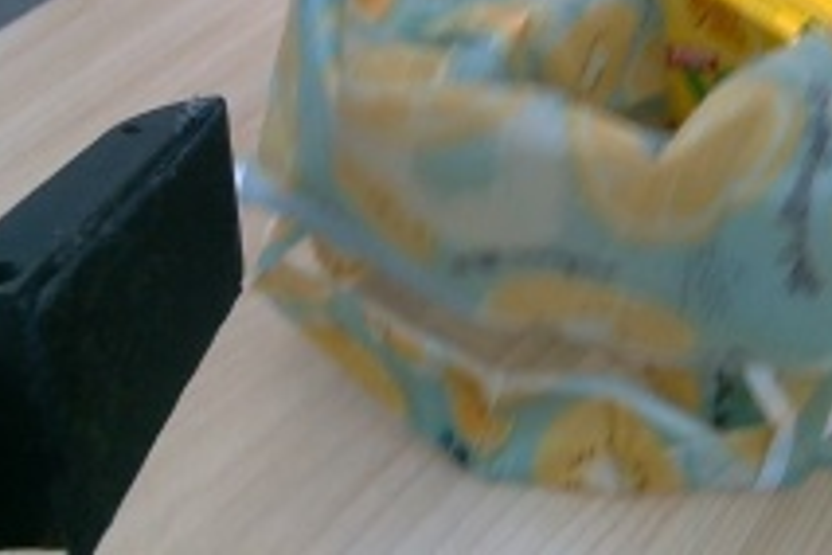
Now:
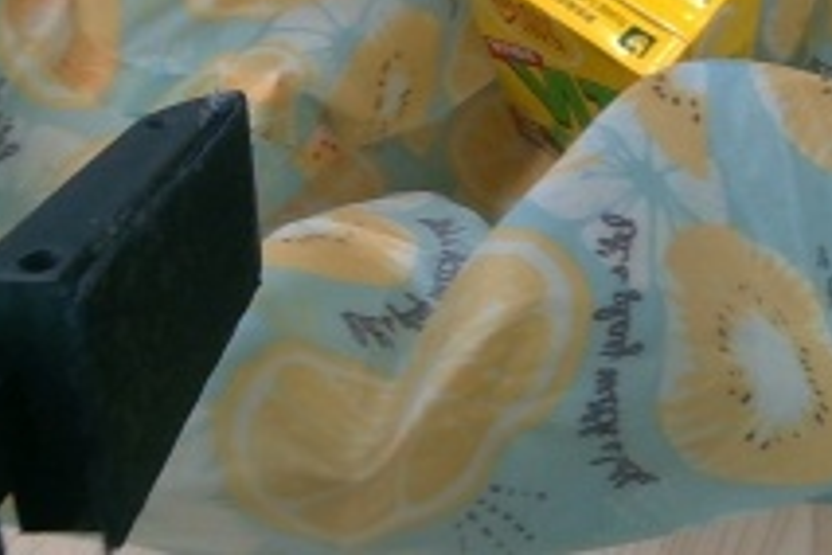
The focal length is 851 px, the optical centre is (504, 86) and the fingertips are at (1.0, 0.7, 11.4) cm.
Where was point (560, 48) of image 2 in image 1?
[741, 42]
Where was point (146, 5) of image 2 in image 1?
out of view
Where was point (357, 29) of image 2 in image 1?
[580, 3]
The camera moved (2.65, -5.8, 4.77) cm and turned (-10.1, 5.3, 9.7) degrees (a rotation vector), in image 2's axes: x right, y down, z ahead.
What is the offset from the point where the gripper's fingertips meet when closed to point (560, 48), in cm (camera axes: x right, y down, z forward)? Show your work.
In image 1: (741, 42)
Lens distortion: small
Corrected for the turn = (741, 42) rotated by (10.1, -5.3, -9.7) degrees = (640, -142)
Parallax in y = -142 - 48 = -190 px
Pixels from centre = -142 - 86 = -228 px
Depth = (focal length * move down - pixels from centre * move ahead) / parallax = (851 * (-5.8) - (-228) * 4.77) / (-190) = (-4935.8 - (-1087.56)) / (-190) = -3848.24 / (-190) = 20.3 cm
Right of the camera = (x - centre x) * depth / focal length = (560 - 504) * 20.3 / 851 = 1.3 cm
Down from the camera = (y - centre y) * depth / focal length = (48 - 86) * 20.3 / 851 = -0.9 cm
From the fingertips = (right, down, depth) - fingertips = (1.3, -0.9, 20.3) - (1.0, 0.7, 11.4) = (0.3, -1.6, 8.9) cm
Between the fingers? no
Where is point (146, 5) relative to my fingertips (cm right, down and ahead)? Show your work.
In image 1: out of view, so can't triangulate
Depth ≈ 19.9 cm
Right of the camera = (x - centre x) * depth / focal length = (146 - 504) * 19.9 / 851 = -8.4 cm
Down from the camera = (y - centre y) * depth / focal length = (5 - 86) * 19.9 / 851 = -1.9 cm
From the fingertips = (right, down, depth) - fingertips = (-8.4, -1.9, 19.9) - (1.0, 0.7, 11.4) = (-9.4, -2.6, 8.5) cm
Between the fingers? no
